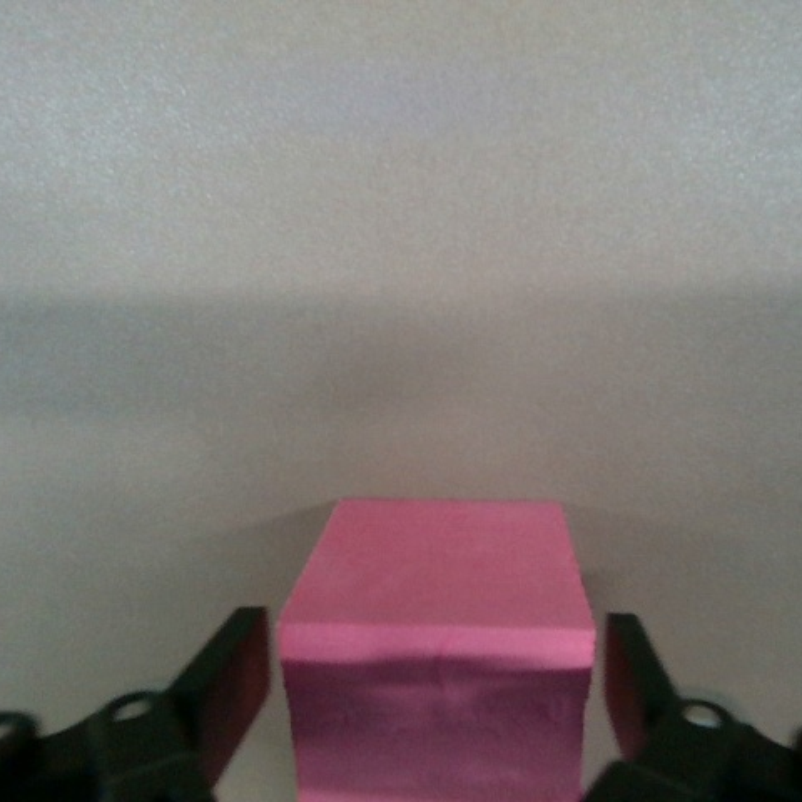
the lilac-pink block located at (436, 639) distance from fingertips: 0.051 metres
